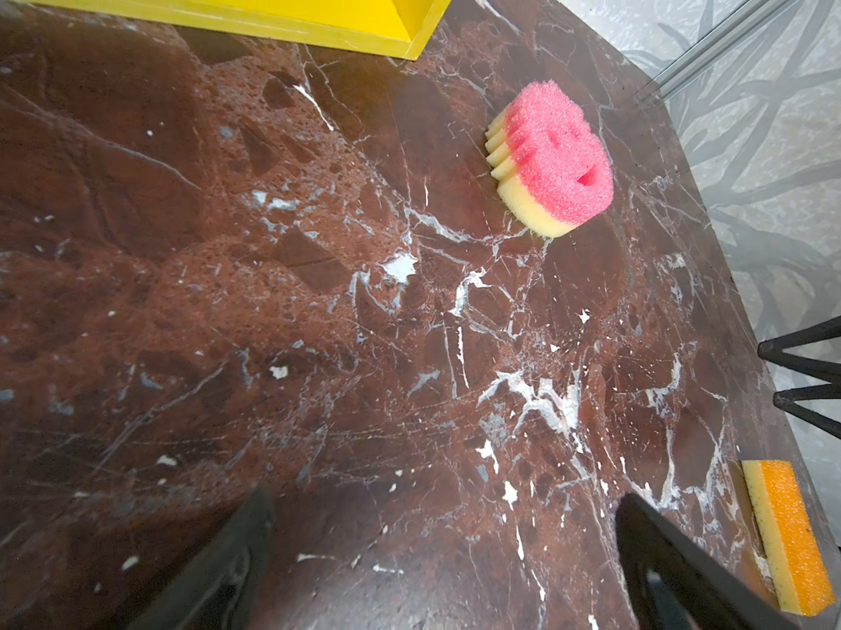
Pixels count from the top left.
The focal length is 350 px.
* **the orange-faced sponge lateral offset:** 31.8 cm to the right
